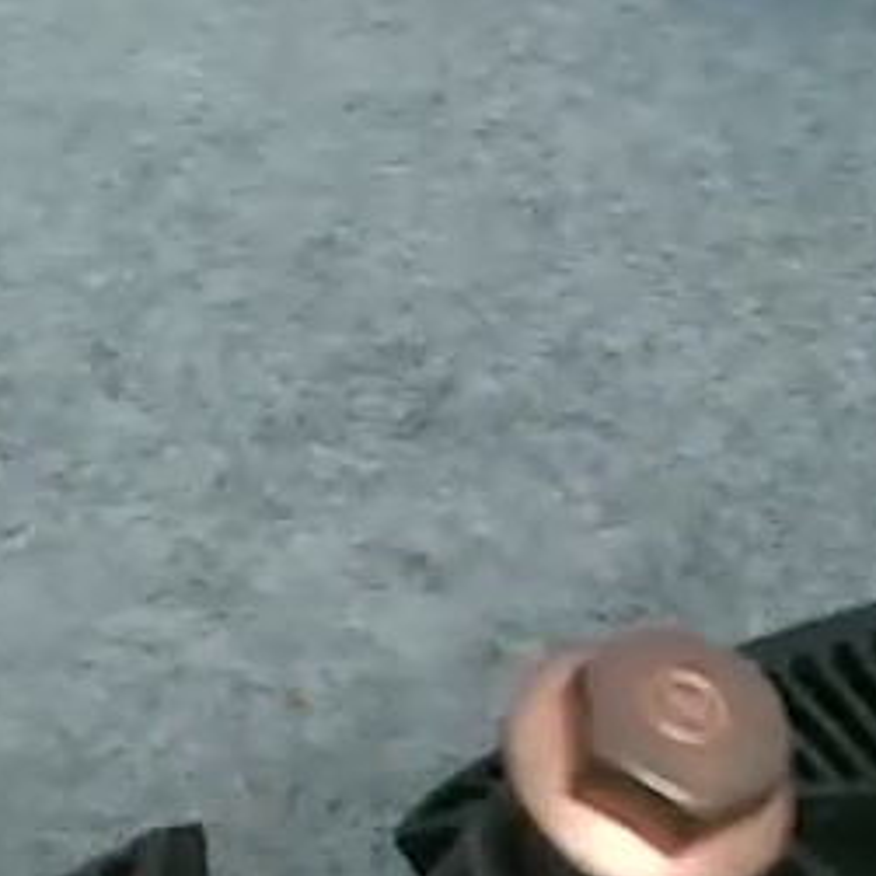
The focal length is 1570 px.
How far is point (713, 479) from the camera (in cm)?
39.7
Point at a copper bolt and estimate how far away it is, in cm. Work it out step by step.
Pixel: (643, 752)
Opposite edges: (521, 805), (788, 738)
Apparent span = √((788 − 521)² + (805 − 738)²) = 275 px
Real span ≈ 1.9 cm
Depth = focal length × real span ÷ apparent span = 1570 × 1.9 ÷ 275 = 10.8 cm
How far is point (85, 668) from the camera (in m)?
0.32
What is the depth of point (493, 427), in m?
0.40
